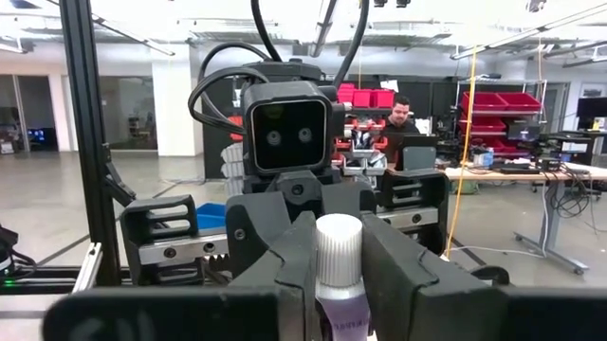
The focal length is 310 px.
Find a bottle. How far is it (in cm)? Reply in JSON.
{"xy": [340, 285], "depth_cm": 9.1}
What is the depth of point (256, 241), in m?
0.149
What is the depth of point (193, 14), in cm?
446.0
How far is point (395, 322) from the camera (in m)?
0.068
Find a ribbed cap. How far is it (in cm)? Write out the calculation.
Location: (338, 226)
Endpoints: (339, 214), (339, 286)
Apparent span = 286 − 214 = 72 px
Actual span ≈ 2.2 cm
Depth = focal length × actual span / apparent span = 310 × 2.2 / 72 = 9.5 cm
